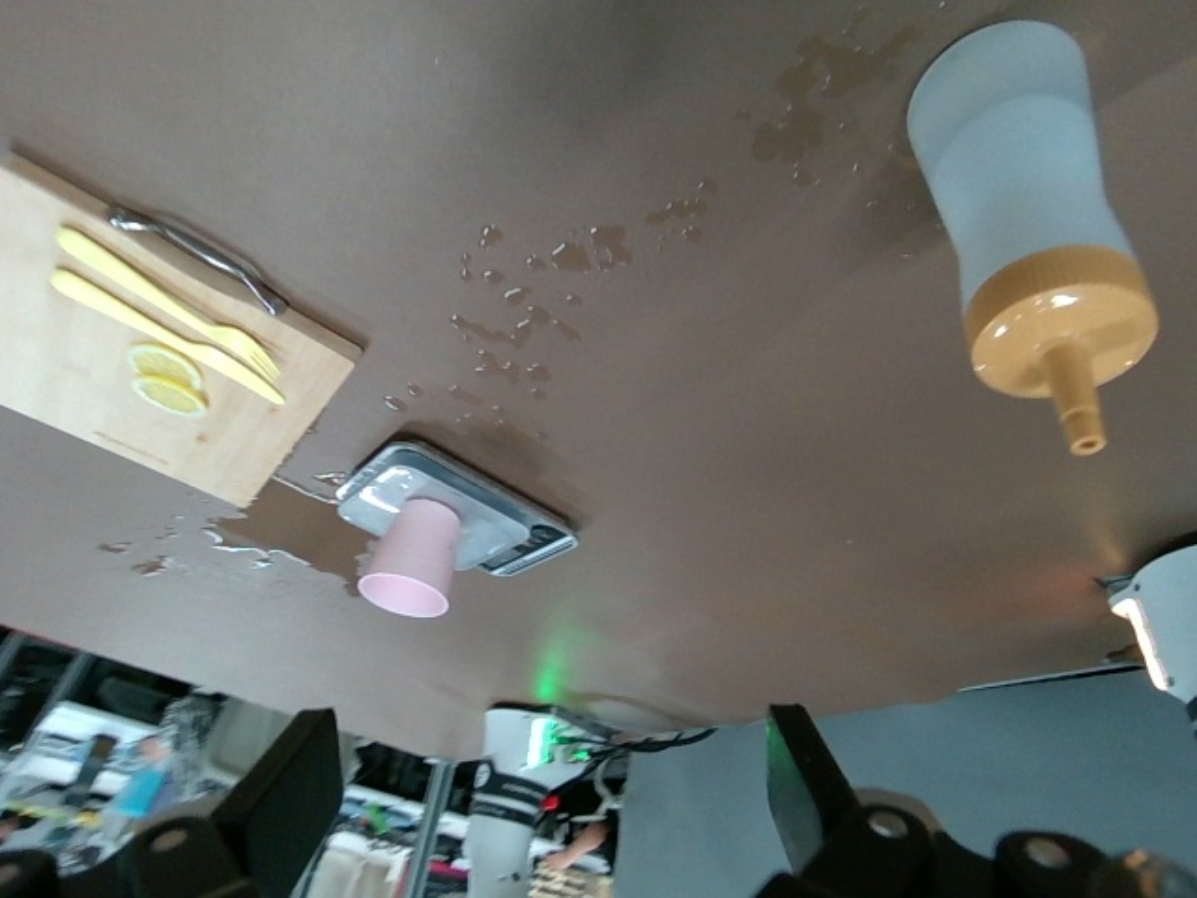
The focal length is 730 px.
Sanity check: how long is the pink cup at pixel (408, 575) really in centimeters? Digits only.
10.0
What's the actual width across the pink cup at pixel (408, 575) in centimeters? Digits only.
6.6
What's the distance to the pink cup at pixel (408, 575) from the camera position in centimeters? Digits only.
58.2
